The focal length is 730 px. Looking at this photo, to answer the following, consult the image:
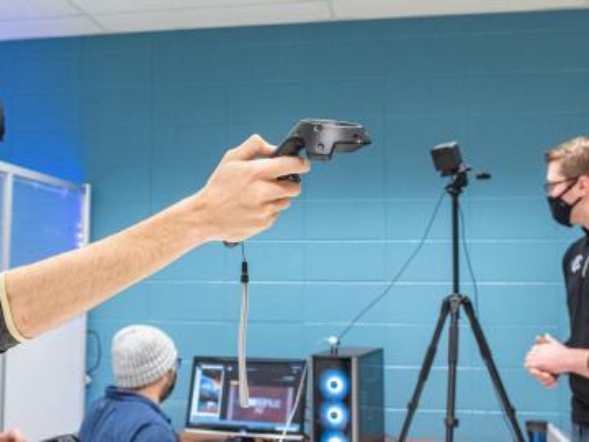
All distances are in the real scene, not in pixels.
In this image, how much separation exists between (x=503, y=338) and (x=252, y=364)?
116 cm

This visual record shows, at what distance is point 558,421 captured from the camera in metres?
3.34

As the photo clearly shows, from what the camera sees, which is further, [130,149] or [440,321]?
[130,149]

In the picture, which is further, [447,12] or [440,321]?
[447,12]

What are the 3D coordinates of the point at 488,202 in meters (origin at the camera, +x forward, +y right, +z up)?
(3.43, 0.89, 0.09)

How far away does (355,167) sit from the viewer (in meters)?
3.54

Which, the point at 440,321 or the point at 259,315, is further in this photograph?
the point at 259,315

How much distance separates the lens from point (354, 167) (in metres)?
3.54

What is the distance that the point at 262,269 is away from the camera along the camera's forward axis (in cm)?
357

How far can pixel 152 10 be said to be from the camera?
339cm

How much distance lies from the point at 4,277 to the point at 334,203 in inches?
113

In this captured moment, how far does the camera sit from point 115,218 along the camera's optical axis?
3689 mm

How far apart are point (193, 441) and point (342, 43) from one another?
6.49 feet

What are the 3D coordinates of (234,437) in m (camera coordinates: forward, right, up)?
(3.01, -0.25, -0.89)

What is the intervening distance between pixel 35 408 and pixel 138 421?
49.3 inches

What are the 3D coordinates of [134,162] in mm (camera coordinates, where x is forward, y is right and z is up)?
(3705, -815, 296)

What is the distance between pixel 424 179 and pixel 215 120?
3.49 feet

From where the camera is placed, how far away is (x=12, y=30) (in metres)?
3.67

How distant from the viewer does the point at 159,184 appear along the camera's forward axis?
12.0 ft

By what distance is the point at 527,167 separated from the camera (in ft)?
11.2

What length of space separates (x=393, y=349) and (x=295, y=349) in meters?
0.46
